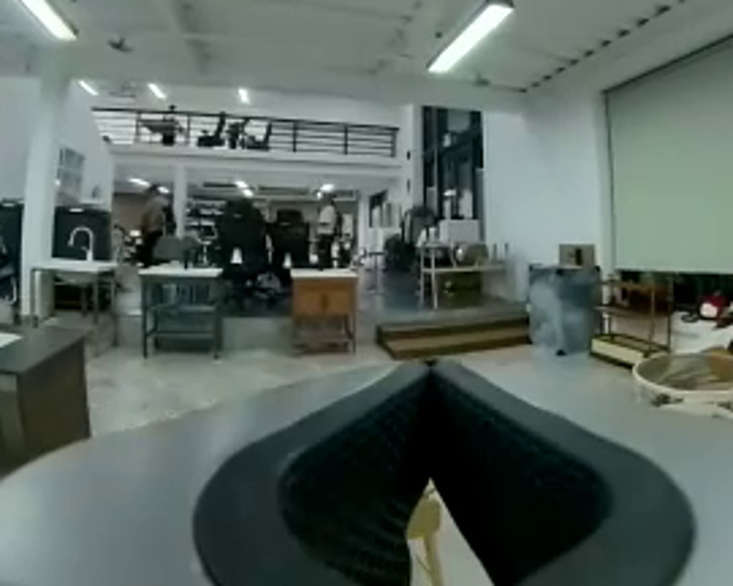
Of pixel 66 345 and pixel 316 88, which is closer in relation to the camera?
pixel 66 345

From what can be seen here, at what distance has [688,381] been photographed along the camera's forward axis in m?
2.147

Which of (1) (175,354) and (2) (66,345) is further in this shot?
(1) (175,354)

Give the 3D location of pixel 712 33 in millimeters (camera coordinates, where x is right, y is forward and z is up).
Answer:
(2608, 1976, 1780)

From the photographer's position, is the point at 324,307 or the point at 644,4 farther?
the point at 324,307

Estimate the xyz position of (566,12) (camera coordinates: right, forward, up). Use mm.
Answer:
(1591, 2478, 2180)

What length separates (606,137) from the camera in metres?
3.511

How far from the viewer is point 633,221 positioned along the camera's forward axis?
341.9cm

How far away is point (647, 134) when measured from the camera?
120.41 inches

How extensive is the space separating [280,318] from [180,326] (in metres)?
1.003

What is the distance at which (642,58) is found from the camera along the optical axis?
264.3cm

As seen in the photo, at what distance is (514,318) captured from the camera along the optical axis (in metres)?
4.342

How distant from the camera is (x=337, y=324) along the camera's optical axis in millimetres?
4309

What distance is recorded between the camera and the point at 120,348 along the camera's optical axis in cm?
400.4

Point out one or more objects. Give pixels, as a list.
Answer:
- pale table leg (422, 530)

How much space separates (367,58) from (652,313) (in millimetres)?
3566

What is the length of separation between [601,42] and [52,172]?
5.687 meters

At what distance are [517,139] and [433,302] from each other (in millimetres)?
2355
